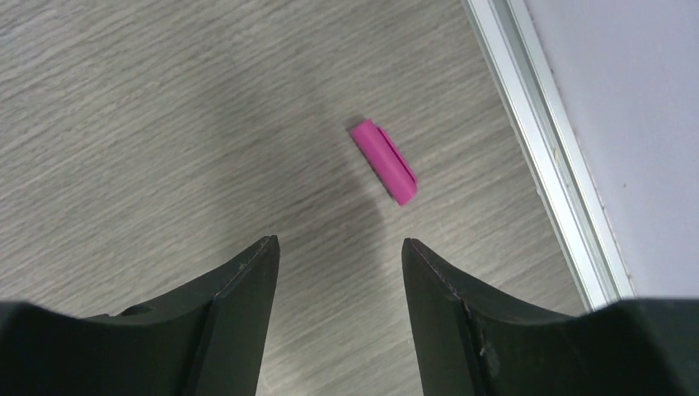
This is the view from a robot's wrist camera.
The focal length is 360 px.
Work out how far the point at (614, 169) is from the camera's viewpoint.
6.7 in
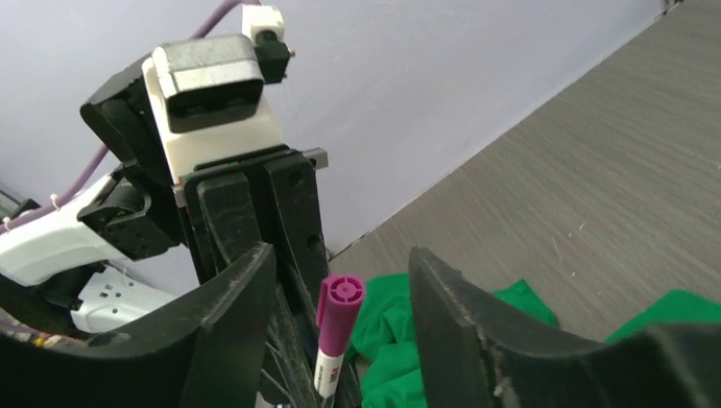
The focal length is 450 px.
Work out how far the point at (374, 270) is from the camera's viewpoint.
27.5 in
